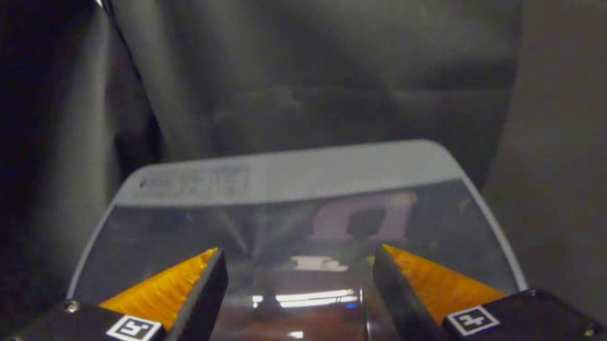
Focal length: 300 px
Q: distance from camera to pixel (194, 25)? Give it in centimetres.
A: 26.1 centimetres
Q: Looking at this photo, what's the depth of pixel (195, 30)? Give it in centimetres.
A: 26.6 centimetres
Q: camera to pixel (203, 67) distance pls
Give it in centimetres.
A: 29.4 centimetres
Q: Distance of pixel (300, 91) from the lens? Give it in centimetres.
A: 32.1 centimetres
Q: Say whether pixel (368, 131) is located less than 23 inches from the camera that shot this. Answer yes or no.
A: yes
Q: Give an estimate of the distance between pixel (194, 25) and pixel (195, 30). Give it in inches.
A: 0.3 inches
